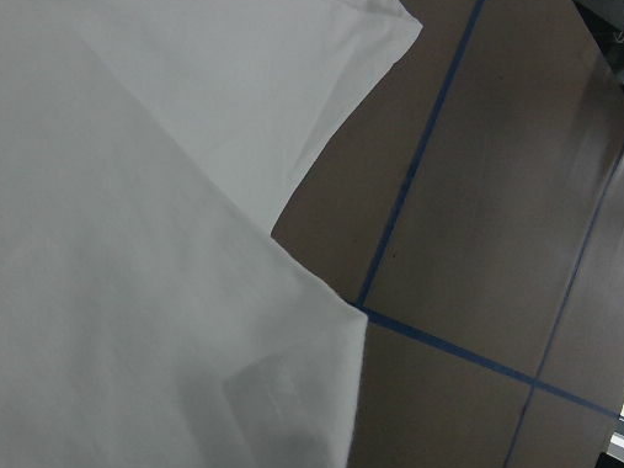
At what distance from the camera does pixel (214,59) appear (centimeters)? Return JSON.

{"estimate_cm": 34.6}

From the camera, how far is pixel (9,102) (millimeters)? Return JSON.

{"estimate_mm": 268}

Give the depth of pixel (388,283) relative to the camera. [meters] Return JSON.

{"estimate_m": 0.518}

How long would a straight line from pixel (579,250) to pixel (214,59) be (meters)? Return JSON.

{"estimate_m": 0.622}

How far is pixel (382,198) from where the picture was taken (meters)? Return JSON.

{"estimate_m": 0.488}

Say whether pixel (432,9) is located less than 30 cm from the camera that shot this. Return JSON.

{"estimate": false}

